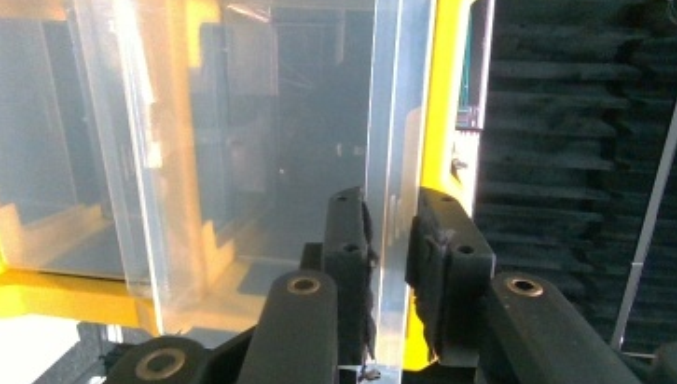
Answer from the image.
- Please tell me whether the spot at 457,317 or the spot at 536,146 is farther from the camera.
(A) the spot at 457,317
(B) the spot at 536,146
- (B)
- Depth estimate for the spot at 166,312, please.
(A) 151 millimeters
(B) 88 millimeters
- (A)
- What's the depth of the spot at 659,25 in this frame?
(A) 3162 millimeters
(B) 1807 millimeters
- (B)
